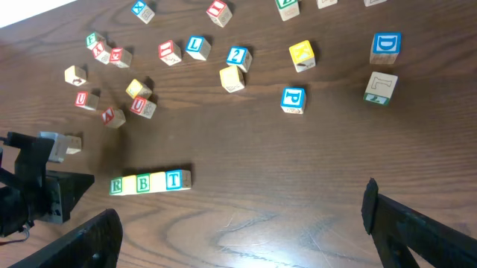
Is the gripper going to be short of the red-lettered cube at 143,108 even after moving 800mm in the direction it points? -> no
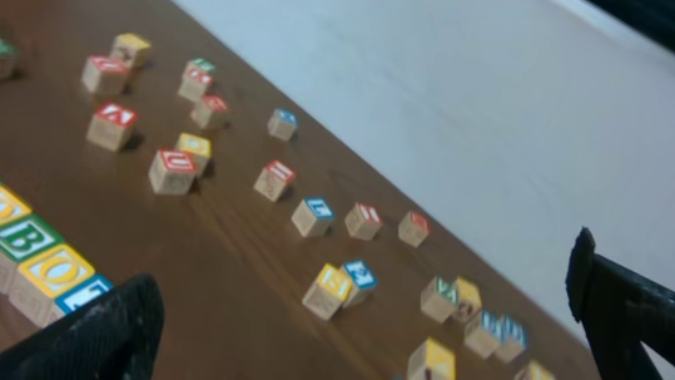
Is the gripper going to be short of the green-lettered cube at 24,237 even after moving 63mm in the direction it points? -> yes
